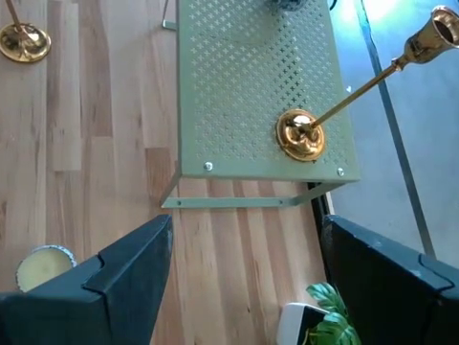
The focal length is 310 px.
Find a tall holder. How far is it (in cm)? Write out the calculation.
Location: (23, 42)
Edges: (2, 53), (29, 24)
Size in the image = √((29 − 2)² + (53 − 24)²) = 40 px
Physical size ≈ 5.7 cm
Distance from the camera = focal length × physical size ÷ size in the image = 310 × 5.7 ÷ 40 = 44.2 cm
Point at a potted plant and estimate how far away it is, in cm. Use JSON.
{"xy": [299, 330], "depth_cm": 39.7}
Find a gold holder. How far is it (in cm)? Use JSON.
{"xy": [442, 36], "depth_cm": 20.3}
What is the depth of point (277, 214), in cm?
51.2
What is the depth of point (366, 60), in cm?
199.6
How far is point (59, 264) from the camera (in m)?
0.363
